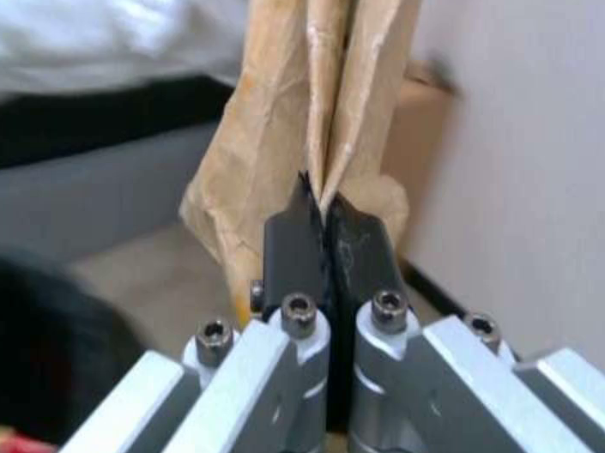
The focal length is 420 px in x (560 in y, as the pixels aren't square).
Estimate the camera's range to the point at (167, 326). (Unit: centimeters)
about 89.4 cm
What's the 3D distance the point at (556, 154) to the point at (425, 171)? (Unit: centimeters)
about 27.9 cm
Need depth of the point at (556, 154) from the camera. (Unit: centimeters)
about 93.9 cm
